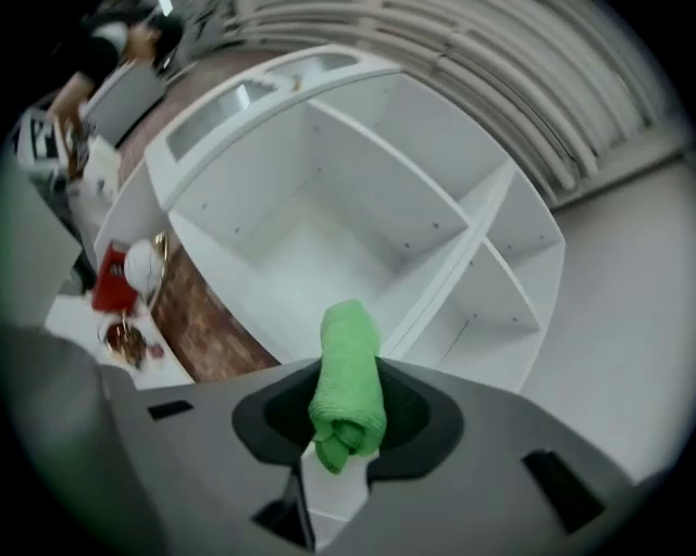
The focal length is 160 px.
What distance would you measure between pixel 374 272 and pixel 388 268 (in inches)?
1.64

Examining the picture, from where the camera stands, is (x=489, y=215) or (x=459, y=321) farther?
(x=459, y=321)

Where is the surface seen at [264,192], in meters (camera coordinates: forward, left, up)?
(0.361, 0.215, 0.213)

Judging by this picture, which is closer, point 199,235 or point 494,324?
point 199,235

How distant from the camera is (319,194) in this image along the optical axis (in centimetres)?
45.8

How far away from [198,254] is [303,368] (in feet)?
0.75

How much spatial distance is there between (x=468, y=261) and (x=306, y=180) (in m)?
0.47

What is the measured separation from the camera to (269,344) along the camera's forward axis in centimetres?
17.9

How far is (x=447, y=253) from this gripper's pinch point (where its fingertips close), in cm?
21.7

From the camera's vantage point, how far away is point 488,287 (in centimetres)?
27.8

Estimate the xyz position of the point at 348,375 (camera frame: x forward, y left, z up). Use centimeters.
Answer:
(7.8, 0.1, -5.1)

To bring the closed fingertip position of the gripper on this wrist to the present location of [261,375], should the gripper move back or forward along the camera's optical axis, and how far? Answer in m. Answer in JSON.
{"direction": "back", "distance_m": 0.036}

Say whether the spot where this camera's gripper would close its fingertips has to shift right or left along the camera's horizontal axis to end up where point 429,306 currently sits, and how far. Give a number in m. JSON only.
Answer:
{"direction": "right", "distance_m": 0.111}

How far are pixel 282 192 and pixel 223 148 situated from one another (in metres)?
0.22

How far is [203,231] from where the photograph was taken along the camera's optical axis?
10.00 inches

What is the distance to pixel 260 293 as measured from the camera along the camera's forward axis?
0.29 meters

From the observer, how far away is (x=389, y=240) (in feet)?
1.48

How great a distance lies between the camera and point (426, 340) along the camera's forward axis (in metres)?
0.43

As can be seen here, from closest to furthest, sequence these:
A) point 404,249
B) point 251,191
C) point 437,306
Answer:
point 437,306
point 251,191
point 404,249

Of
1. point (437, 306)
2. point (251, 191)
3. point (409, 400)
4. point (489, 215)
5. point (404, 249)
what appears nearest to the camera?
point (409, 400)

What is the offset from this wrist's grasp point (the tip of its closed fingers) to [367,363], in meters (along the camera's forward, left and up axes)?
(-0.020, -0.017, 0.004)

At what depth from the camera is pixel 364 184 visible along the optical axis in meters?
0.33

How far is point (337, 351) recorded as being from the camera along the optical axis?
9.2 cm

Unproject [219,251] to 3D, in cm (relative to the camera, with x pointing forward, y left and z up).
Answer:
(26.0, 24.7, 4.8)

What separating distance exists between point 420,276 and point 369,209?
0.23m

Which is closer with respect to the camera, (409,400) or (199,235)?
(409,400)

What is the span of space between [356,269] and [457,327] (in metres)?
0.36
